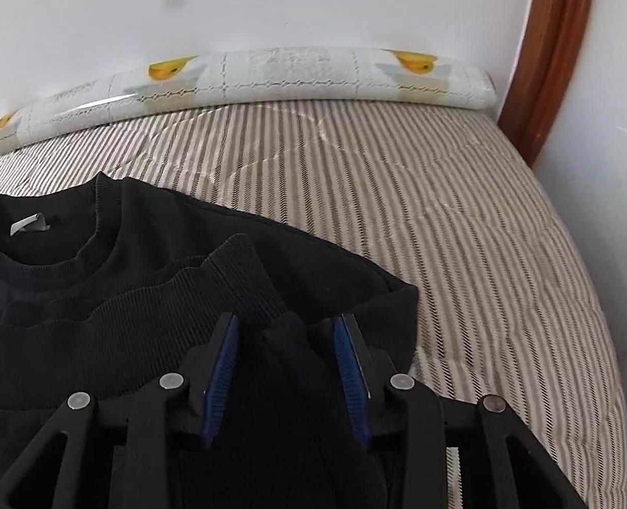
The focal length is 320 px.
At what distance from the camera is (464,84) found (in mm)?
268

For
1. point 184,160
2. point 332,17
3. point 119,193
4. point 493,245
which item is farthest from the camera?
point 332,17

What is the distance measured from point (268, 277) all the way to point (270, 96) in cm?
20.4

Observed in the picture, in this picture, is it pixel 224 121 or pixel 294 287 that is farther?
pixel 224 121

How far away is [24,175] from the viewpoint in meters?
0.225

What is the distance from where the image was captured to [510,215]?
0.209 metres

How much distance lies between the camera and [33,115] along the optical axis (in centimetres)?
23.1

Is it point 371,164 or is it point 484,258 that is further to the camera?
point 371,164

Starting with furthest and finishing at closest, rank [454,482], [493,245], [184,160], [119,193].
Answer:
1. [184,160]
2. [493,245]
3. [119,193]
4. [454,482]

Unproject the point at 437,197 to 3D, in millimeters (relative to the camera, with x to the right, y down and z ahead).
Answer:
(91, -41, 216)

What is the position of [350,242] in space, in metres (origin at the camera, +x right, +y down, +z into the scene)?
(0.022, -0.007, 0.190)

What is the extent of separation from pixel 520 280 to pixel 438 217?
0.242ft

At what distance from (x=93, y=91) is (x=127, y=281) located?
243mm

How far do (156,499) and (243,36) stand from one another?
1.161 ft

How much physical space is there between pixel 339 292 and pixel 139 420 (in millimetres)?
110

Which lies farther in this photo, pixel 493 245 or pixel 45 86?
pixel 45 86

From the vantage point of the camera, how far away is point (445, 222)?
0.202 m

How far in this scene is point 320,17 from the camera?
0.256 m

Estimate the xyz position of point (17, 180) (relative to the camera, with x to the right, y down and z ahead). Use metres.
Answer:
(-0.317, -0.077, 0.220)

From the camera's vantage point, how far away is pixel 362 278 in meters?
0.158

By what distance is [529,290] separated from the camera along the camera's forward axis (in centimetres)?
17.4

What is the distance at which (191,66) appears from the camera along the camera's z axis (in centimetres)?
24.7

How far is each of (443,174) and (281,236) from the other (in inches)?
5.78
